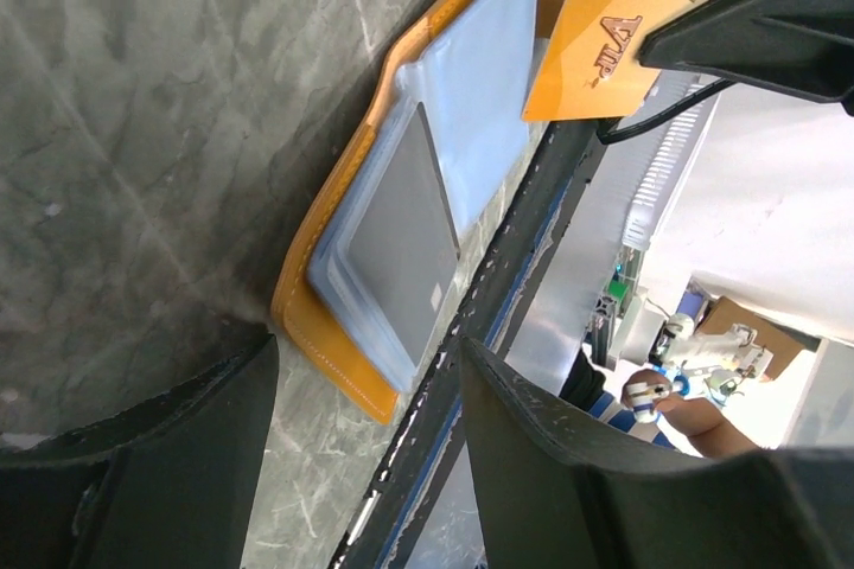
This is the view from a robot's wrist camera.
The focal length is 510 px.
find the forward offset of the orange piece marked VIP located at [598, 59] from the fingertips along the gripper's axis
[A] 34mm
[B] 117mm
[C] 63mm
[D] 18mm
[B] 117mm
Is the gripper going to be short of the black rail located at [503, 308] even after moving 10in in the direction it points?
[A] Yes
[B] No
[B] No
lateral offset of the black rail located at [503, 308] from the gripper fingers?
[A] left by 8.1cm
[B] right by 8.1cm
[B] right by 8.1cm
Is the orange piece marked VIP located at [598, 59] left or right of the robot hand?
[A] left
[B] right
[B] right
